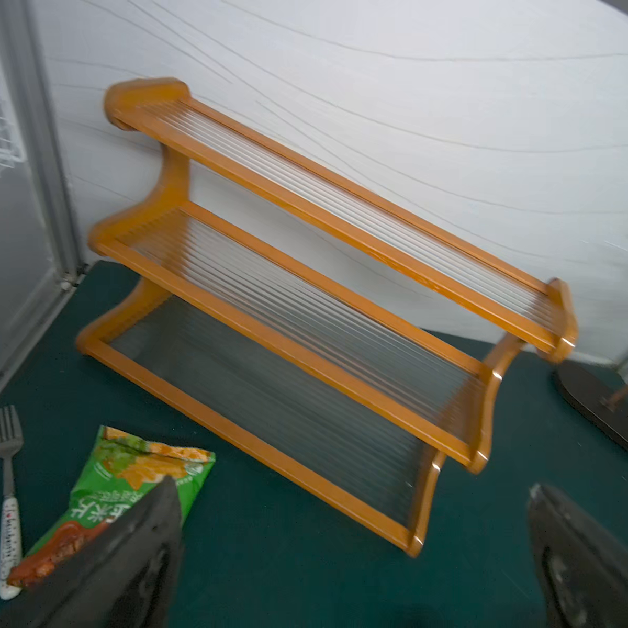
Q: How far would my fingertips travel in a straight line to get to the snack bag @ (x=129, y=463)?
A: Around 37.7 cm
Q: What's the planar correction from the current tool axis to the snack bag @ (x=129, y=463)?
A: 23.6 cm to the left, 21.8 cm down
